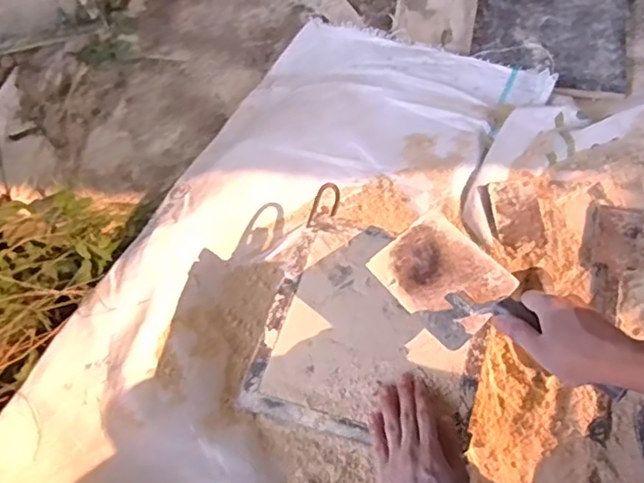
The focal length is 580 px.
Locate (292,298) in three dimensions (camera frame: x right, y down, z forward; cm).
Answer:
(-2.9, 6.6, 67.1)

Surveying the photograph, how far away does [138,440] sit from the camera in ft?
2.328

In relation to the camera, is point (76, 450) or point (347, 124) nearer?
point (76, 450)

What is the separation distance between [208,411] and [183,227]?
0.245m

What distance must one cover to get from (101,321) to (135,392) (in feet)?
0.318

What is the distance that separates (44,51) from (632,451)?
3.571 feet

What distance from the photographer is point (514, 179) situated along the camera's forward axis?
81.1cm

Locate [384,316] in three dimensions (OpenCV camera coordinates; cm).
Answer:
(7.3, 8.5, 64.5)

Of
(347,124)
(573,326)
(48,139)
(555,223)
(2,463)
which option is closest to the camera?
(573,326)

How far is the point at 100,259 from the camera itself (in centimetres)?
81.8

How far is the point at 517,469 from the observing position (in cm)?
65.8

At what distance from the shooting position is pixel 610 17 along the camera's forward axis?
2.952 ft

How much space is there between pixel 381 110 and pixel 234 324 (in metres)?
0.378

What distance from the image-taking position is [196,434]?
28.23 inches

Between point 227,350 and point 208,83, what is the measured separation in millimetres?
460

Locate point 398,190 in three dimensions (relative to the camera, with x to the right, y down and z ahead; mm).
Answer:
(114, -73, 834)

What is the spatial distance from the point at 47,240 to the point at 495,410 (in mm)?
637

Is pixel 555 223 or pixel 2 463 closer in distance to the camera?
pixel 2 463

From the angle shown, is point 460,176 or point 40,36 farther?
point 40,36

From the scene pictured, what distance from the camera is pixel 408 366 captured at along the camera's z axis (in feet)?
2.019

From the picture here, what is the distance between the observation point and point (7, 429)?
719mm

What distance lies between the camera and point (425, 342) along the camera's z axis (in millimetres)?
623

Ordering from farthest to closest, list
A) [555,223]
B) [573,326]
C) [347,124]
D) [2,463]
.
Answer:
[347,124] > [555,223] > [2,463] > [573,326]
